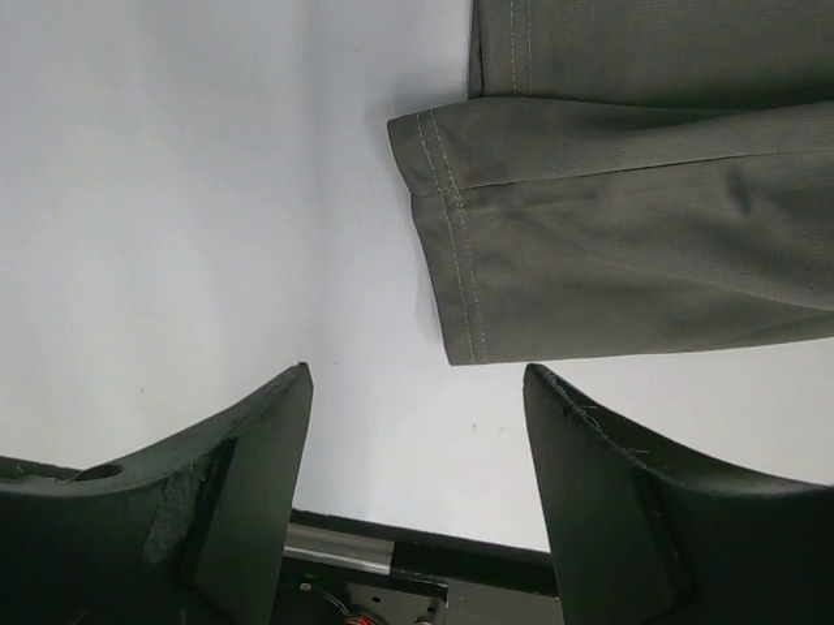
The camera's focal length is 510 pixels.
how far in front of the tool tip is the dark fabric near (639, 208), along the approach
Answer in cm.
Approx. 8.7 centimetres.
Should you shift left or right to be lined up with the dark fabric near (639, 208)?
Hmm, right.
